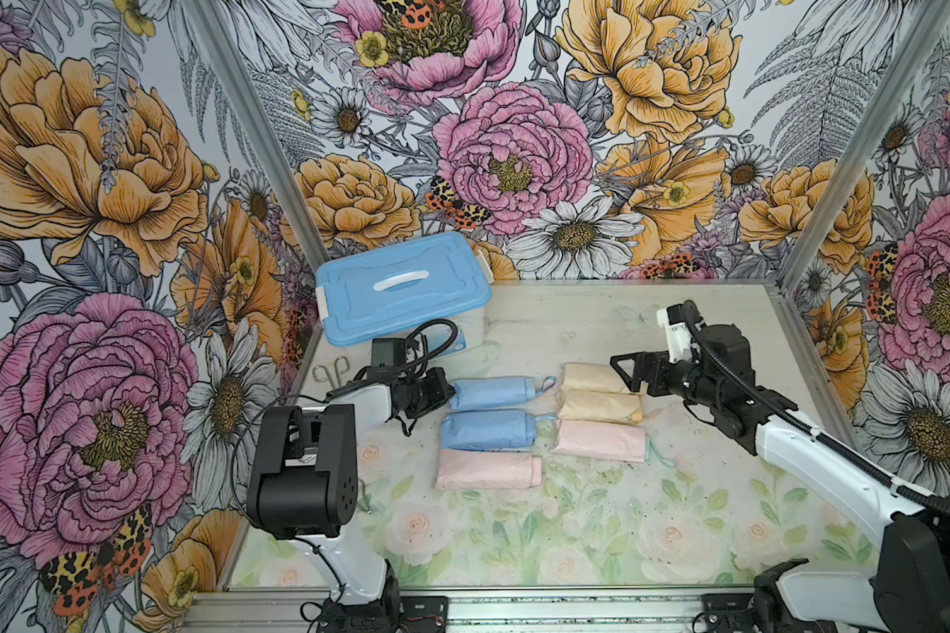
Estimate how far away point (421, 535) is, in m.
0.843
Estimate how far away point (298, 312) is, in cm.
112.6
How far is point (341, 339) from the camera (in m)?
0.894
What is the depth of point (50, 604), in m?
0.554
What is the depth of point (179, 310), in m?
0.750
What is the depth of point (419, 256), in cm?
105.3
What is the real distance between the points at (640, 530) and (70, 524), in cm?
80.1
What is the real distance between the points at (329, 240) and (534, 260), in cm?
50.7
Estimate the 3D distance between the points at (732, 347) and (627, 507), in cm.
40.1
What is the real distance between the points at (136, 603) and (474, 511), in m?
0.492
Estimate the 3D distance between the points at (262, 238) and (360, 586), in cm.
71.3
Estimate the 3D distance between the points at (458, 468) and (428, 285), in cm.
37.2
